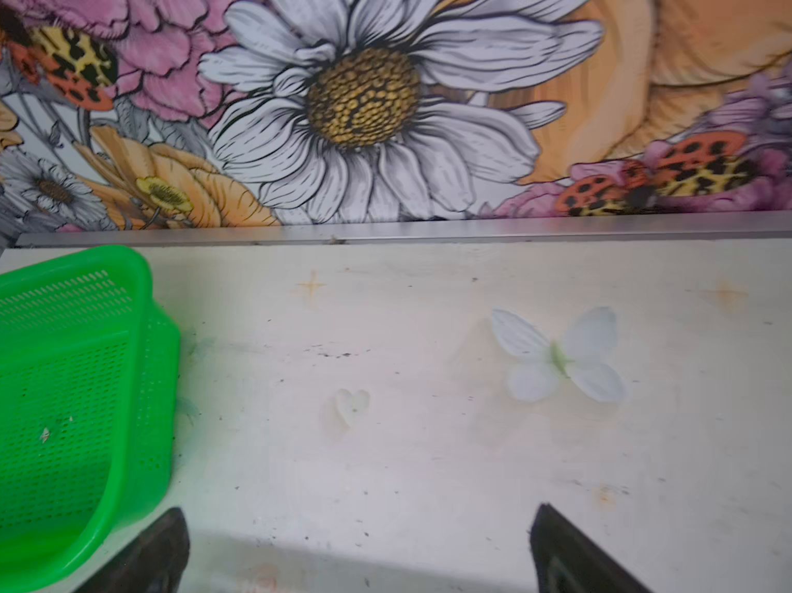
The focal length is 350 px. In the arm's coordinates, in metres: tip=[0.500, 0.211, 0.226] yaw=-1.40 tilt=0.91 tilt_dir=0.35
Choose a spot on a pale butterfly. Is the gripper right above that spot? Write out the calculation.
Pale butterfly: at (557, 356)
Spot straight below the gripper: (414, 505)
Gap right in the picture ≈ 0.132 m
Gap up in the picture ≈ 0.109 m
Picture right, in the arm's axes = (cos(yaw), sin(yaw)) = (cos(-1.40), sin(-1.40)) = (0.170, -0.985)
Picture up, in the arm's axes = (-sin(yaw), cos(yaw)) = (0.985, 0.170)
Move = gap right × picture right + gap up × picture up = 0.132 × (0.170, -0.985) + 0.109 × (0.985, 0.170) = (0.130, -0.111) m
Goal = tip + move = (0.500, 0.211) + (0.130, -0.111) = (0.630, 0.100) m
Length of the move = √(0.130² + (-0.111)²) = 0.171 m
Lined up (within 0.02 m)? 0.171 ≥ 0.02, so no
